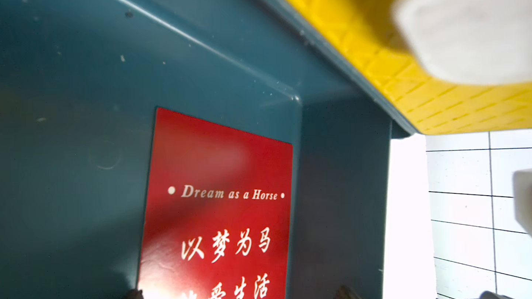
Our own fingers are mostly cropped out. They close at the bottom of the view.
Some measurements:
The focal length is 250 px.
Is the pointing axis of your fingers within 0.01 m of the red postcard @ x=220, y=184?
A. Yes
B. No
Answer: B.
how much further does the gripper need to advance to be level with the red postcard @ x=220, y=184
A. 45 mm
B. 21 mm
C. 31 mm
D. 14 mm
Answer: A.
